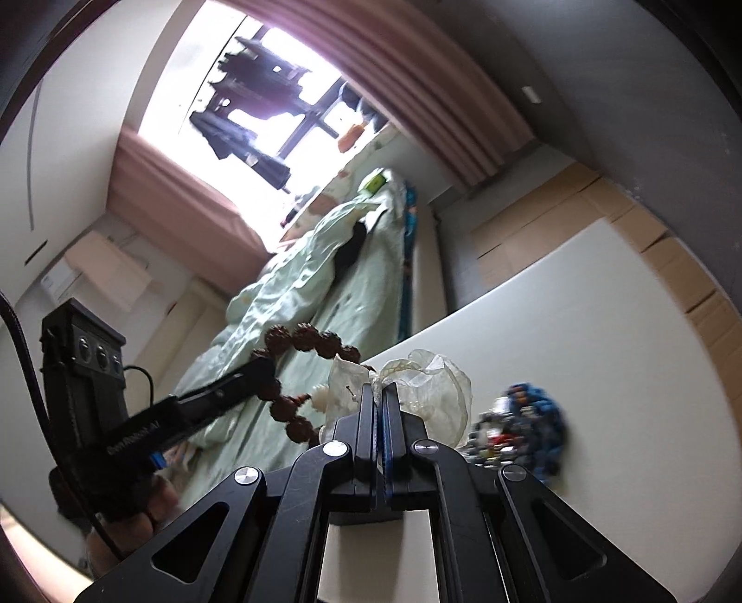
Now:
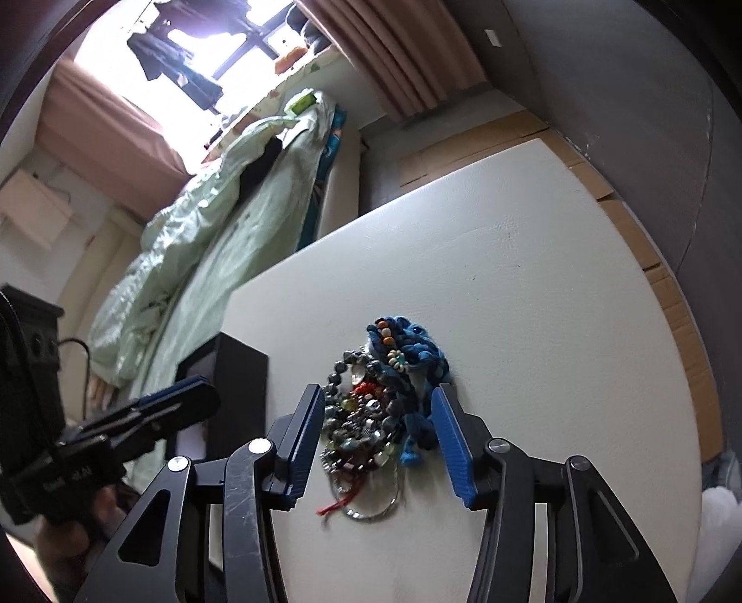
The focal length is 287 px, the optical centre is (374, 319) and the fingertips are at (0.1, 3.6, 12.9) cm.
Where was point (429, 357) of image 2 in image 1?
[549, 408]
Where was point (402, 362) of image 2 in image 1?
[532, 414]
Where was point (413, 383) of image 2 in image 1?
[539, 428]
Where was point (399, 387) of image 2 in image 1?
[530, 432]
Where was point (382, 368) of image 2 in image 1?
[516, 421]
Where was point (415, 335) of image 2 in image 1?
[537, 395]
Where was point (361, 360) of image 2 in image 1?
[496, 418]
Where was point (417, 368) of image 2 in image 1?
[541, 417]
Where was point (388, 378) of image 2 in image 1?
[520, 428]
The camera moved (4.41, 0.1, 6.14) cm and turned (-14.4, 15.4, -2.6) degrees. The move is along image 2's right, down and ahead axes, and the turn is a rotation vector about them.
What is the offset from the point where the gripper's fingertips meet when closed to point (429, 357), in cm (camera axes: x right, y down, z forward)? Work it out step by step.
Same point in image 1: (549, 408)
Lens distortion: too large to triangulate
Depth ≈ 15.2 cm
Right of the camera = (x - centre x) · depth / focal length = (429 - 374) · 15.2 / 287 = 2.9 cm
Down from the camera = (y - centre y) · depth / focal length = (357 - 319) · 15.2 / 287 = 2.0 cm
From the fingertips = (right, down, depth) - fingertips = (2.9, 2.0, 15.2) - (0.1, 3.6, 12.9) = (2.8, -1.6, 2.3) cm
Between the fingers? no
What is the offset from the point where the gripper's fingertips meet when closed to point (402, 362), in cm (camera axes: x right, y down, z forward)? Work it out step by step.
Same point in image 1: (532, 414)
Lens distortion: too large to triangulate
Depth ≈ 15.0 cm
Right of the camera = (x - centre x) · depth / focal length = (402 - 374) · 15.0 / 287 = 1.5 cm
Down from the camera = (y - centre y) · depth / focal length = (362 - 319) · 15.0 / 287 = 2.2 cm
From the fingertips = (right, down, depth) - fingertips = (1.5, 2.2, 15.0) - (0.1, 3.6, 12.9) = (1.4, -1.4, 2.1) cm
Between the fingers? no
